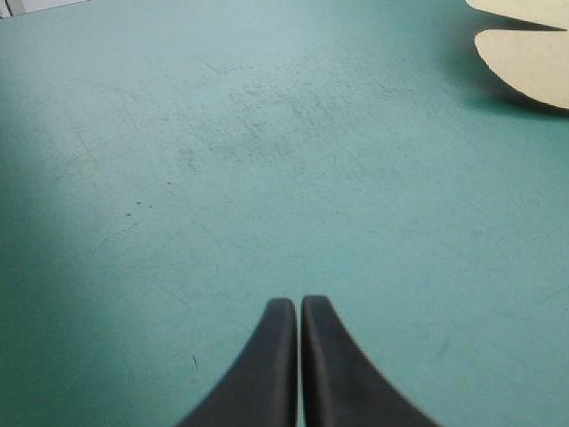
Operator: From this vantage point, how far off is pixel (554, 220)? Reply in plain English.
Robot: Looks like 14.6in.
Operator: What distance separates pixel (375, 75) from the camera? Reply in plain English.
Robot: Pixel (375, 75) sits about 20.7in away.
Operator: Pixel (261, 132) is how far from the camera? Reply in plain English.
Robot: 18.1in, roughly.
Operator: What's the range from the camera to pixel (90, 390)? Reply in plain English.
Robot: Looks like 11.5in.
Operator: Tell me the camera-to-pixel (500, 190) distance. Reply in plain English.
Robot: About 15.6in.
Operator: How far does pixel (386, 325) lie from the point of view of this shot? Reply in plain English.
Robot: 12.4in, roughly.
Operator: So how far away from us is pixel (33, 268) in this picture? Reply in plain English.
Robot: 14.1in, roughly.
